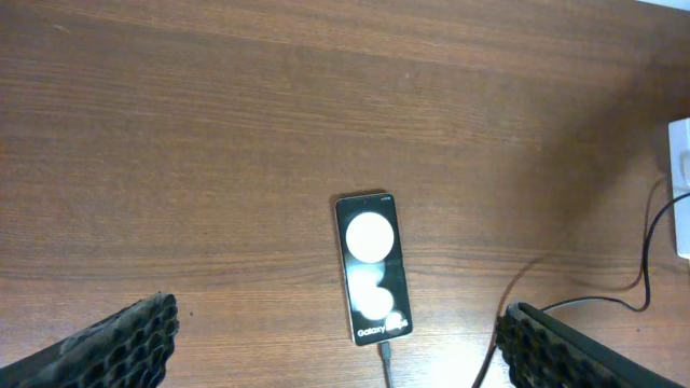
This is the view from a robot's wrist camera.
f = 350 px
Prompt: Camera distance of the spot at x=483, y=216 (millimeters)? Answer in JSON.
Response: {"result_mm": 444}

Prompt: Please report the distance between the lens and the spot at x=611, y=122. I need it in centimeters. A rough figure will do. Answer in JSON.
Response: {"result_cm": 51}

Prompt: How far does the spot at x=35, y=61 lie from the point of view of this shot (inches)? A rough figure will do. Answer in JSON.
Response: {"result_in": 14}

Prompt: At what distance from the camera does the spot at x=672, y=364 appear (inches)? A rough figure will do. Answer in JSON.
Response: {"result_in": 19}

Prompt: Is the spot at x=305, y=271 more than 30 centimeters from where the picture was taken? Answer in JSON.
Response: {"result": true}

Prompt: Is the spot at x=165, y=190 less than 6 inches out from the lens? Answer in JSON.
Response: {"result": false}

